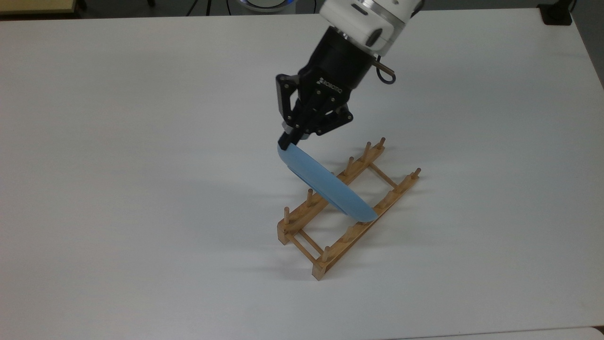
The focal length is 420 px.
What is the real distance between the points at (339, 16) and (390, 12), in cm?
7.1
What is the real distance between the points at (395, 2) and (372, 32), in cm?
5.9
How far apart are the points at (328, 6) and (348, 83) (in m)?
0.10
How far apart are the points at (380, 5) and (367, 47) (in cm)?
5.4
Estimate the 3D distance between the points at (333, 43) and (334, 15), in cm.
5.9
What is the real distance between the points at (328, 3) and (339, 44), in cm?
6.2
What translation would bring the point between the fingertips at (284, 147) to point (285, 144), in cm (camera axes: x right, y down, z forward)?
0.3, -0.3, -1.5
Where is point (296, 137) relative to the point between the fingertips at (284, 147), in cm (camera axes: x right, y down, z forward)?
1.7, -1.3, -1.7
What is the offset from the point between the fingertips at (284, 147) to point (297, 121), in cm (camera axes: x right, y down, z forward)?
1.9, -3.4, -3.3
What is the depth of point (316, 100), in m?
0.56
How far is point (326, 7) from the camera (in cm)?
46.9
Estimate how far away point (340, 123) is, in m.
0.60
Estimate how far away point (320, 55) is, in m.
0.53
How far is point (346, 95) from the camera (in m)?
0.58
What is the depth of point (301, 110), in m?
0.57
